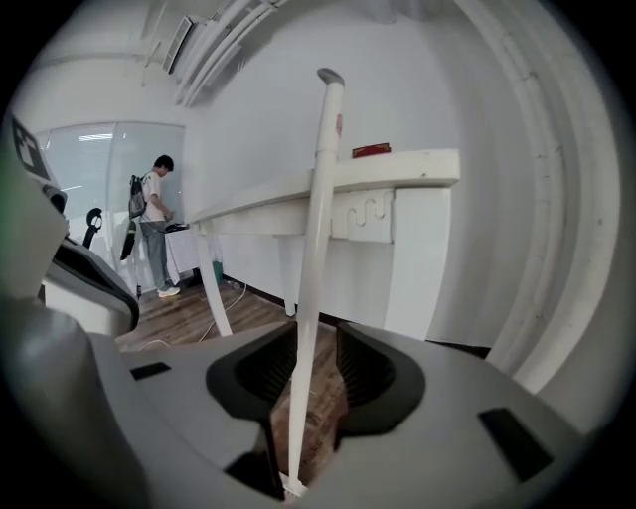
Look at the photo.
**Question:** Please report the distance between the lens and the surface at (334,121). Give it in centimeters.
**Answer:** 11.9 centimeters

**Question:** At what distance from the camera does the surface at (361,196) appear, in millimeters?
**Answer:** 146 millimeters

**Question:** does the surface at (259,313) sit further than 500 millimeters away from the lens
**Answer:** yep

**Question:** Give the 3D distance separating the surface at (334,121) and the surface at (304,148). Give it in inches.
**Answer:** 31.8 inches

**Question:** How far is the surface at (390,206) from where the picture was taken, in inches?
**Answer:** 5.2 inches

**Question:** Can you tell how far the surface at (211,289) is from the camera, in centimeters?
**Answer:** 57.1 centimeters

